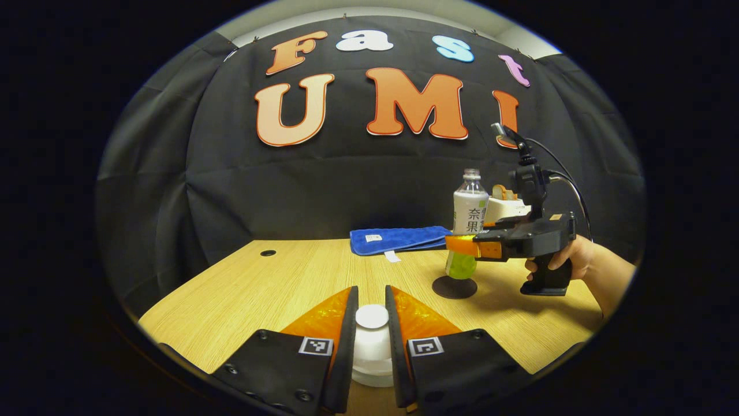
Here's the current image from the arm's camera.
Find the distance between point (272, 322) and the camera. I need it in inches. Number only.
9.1
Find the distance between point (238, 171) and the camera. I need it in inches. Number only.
22.2
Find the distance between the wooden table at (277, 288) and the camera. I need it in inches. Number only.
13.7
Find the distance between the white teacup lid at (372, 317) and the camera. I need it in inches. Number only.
4.1
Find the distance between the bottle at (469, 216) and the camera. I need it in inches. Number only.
10.1
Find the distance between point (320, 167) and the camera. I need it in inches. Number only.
24.0
